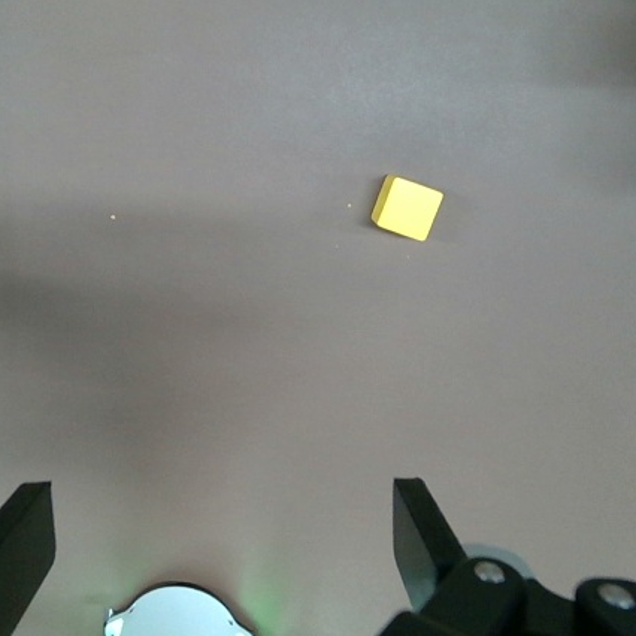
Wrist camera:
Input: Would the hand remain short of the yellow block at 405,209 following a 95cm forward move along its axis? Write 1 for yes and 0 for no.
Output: 0
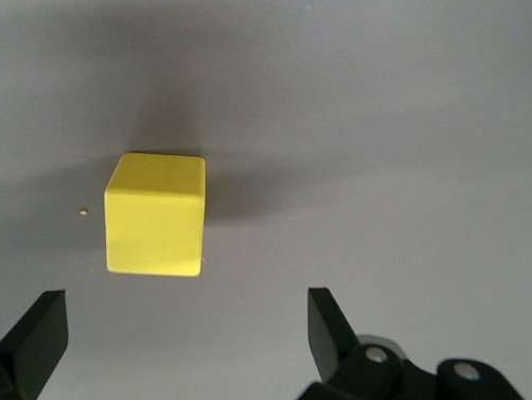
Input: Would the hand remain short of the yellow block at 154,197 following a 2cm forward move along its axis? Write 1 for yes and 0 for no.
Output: 1
